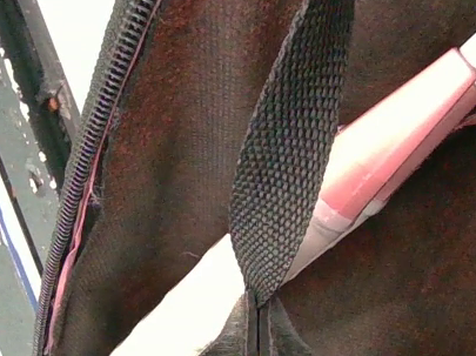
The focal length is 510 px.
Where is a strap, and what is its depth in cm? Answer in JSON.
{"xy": [295, 115], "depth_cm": 11.3}
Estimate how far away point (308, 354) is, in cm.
9.8
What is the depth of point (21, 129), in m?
0.317
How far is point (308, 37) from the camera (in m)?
0.105
